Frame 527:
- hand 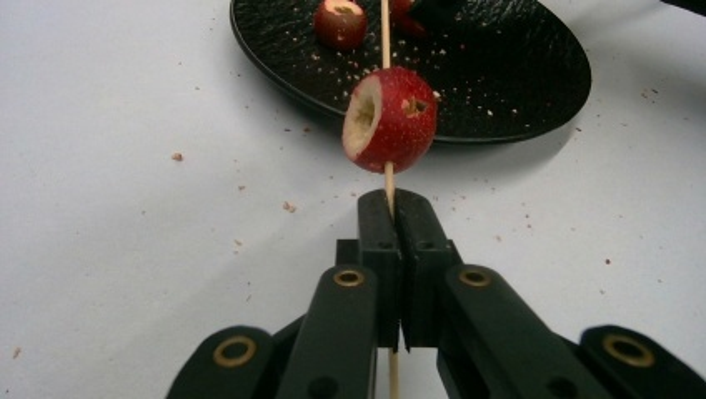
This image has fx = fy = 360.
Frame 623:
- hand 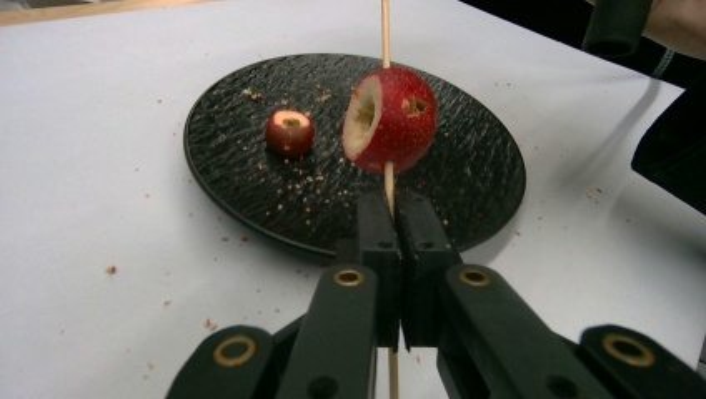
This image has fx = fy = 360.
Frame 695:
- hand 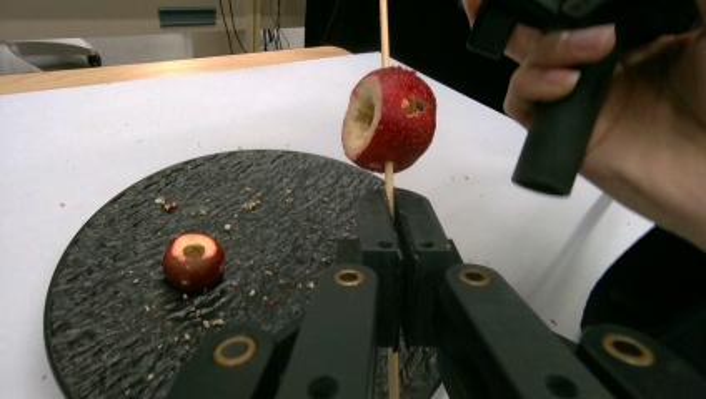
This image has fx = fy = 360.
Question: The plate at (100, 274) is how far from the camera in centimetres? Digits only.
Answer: 17

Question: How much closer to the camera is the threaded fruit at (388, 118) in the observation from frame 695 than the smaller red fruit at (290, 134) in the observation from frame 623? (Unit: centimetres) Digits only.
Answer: 13

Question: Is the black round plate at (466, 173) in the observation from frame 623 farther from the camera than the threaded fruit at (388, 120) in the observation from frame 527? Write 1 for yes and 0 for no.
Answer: 1

